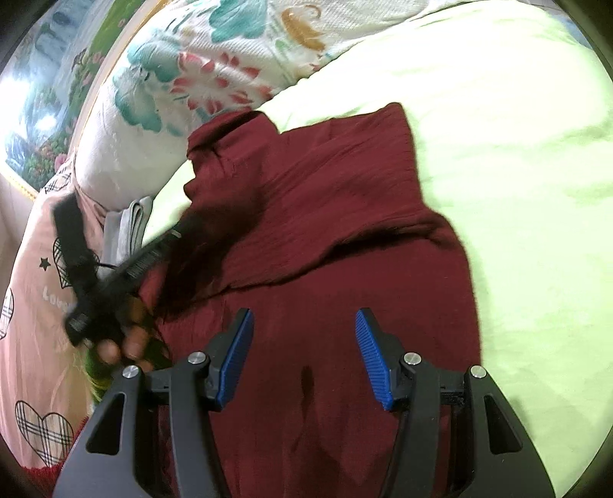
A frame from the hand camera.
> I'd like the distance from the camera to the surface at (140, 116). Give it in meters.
~0.406 m
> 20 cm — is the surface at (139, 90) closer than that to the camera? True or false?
False
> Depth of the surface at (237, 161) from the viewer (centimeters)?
~35.3 cm
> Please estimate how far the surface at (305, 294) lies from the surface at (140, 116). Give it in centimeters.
~59.7 cm
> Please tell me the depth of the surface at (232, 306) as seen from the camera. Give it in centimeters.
~22.2 cm
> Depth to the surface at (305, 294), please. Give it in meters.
~0.181 m
